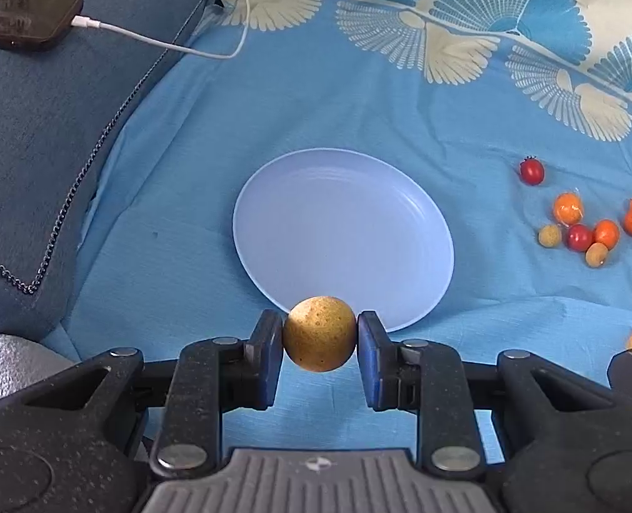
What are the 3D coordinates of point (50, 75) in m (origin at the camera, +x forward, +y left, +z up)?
(0.287, 0.200, 0.130)

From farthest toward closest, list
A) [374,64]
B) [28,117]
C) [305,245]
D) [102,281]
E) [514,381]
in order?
[374,64]
[305,245]
[102,281]
[28,117]
[514,381]

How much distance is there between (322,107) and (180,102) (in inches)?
6.33

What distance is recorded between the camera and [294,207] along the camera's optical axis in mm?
419

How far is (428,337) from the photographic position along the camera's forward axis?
1.199 ft

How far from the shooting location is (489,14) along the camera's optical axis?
0.629 m

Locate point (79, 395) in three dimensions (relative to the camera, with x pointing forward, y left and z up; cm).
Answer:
(8.2, 4.7, -2.9)

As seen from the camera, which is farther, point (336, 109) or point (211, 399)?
point (336, 109)

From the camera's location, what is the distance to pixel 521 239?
1.519 feet

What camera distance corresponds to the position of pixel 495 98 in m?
0.596

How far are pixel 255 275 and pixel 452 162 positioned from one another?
28.1 centimetres

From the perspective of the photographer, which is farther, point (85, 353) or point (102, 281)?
point (102, 281)

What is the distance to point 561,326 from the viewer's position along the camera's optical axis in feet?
1.299

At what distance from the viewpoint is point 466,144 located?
21.03 inches

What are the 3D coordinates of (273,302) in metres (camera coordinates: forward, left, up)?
(0.349, 0.032, -0.034)

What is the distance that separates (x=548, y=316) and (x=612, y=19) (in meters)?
0.549

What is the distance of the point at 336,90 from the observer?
532 mm

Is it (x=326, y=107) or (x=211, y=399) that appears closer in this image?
(x=211, y=399)

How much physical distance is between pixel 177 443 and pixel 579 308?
1.449ft

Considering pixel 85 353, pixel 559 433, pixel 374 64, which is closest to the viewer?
pixel 559 433

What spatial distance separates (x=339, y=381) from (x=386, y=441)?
0.193ft

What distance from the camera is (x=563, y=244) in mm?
473

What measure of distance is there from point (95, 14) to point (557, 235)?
20.01 inches
